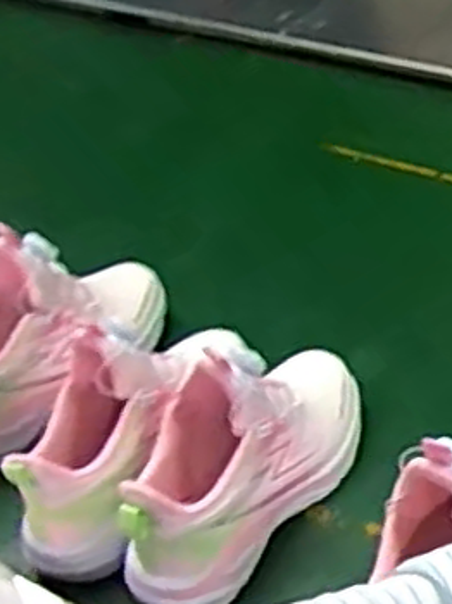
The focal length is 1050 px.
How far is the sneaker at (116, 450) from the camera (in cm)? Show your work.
Opposite edges: (212, 328), (64, 581)
Physical size parallel to the image plane ≈ 21.2 cm
Size in the image = sqrt((212 - 64)^2 + (581 - 328)^2) = 293 px
Depth = focal length * physical size / size in the image = 1050 * 21.2 / 293 = 76.0 cm
